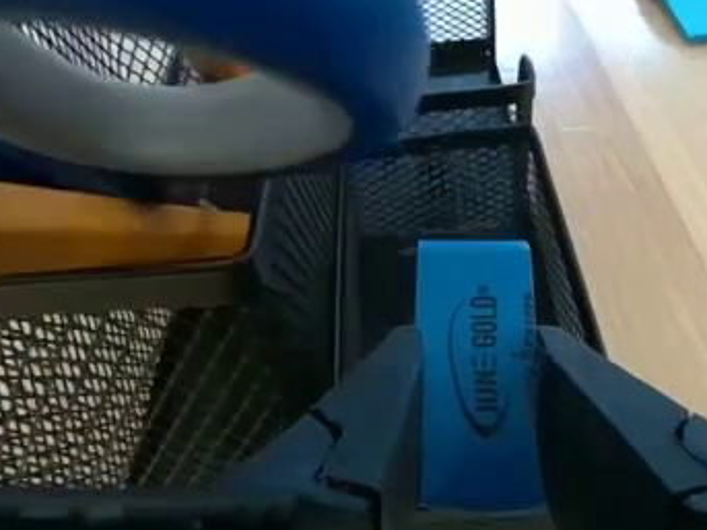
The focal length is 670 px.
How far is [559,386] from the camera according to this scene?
86 millimetres

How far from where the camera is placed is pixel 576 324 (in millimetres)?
148

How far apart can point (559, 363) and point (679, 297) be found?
106 mm

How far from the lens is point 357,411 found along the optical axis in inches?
2.95

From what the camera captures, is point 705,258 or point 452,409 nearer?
point 452,409

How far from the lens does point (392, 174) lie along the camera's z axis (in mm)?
187

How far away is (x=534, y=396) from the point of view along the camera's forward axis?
0.315ft

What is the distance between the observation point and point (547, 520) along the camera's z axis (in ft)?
0.402

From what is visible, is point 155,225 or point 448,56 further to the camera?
point 448,56

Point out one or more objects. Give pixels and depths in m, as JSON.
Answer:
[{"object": "tiny blue eraser", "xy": [473, 366], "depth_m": 0.100}, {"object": "black organizer", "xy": [442, 219], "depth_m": 0.187}]

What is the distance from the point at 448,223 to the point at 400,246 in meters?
0.015

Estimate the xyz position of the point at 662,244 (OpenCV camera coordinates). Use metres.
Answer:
(0.091, -0.006, 0.189)

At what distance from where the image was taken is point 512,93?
17.8cm

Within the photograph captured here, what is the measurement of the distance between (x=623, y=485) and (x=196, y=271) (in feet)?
0.163

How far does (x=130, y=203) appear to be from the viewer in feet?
0.219

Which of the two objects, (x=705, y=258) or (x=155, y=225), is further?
(x=705, y=258)

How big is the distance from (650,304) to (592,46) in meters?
0.142

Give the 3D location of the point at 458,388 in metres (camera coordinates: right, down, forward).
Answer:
(0.016, 0.018, 0.098)
